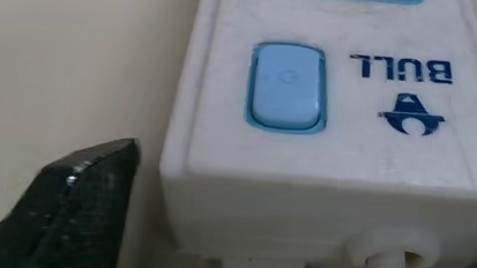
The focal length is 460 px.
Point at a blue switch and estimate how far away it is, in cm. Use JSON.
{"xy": [288, 71], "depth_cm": 7.7}
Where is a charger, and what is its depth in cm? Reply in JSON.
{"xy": [338, 138], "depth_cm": 7.0}
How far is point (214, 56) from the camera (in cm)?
8.1
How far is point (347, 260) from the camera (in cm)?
7.9
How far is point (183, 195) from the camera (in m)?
0.07
